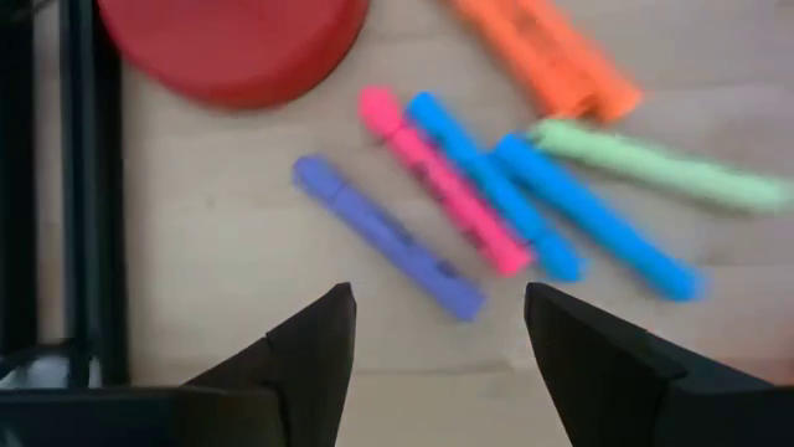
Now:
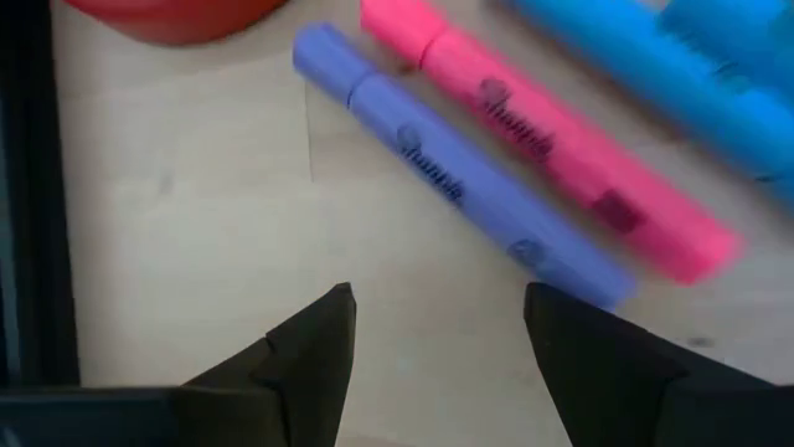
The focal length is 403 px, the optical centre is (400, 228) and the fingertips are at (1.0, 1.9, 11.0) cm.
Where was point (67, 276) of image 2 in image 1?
[124, 268]
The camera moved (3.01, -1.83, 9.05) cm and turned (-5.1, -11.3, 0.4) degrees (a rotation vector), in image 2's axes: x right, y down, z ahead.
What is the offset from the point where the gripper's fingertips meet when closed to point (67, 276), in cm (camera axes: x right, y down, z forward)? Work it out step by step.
In image 1: (124, 268)
Lens distortion: small
Corrected for the turn = (124, 268) rotated by (5.1, 11.3, -0.4) degrees = (229, 231)
Disparity in x = 229 - 67 = 162 px
Pixels from centre = 229 - 400 = -171 px
Depth = (focal length * move right - pixels from centre * move ahead) / disparity = (403 * 3.01 - (-171) * 9.05) / 162 = (1213.03 - (-1547.55)) / 162 = 2760.58 / 162 = 17.0 cm
Right of the camera ~ -14.2 cm
Down from the camera ~ 2.1 cm
From the fingertips = (right, down, depth) - fingertips = (-14.2, 2.1, 17.0) - (1.0, 1.9, 11.0) = (-15.2, 0.2, 6.0) cm
If I closed now, would that point be between the fingertips? no
